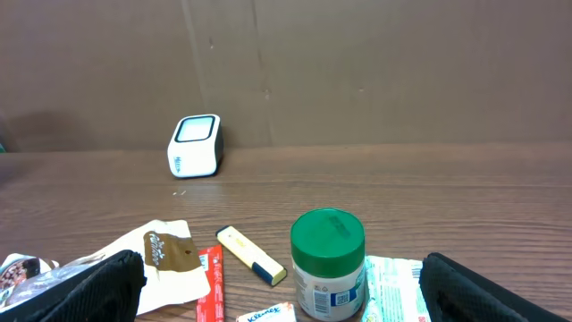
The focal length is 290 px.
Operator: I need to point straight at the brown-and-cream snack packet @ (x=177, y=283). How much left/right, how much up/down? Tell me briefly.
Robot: Roughly 113 millimeters to the left and 174 millimeters down.
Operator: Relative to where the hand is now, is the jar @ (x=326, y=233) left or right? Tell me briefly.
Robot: Hmm, right.
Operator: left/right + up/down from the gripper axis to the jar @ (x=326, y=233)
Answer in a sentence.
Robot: In the gripper's own frame, pointing the fingers straight at the jar @ (x=326, y=233) calls for a shift of 37 millimeters to the right and 91 millimeters down.
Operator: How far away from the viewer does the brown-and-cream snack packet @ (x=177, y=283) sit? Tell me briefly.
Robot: Roughly 305 millimeters from the viewpoint.
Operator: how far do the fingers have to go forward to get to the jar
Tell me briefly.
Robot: About 131 millimeters along the axis.
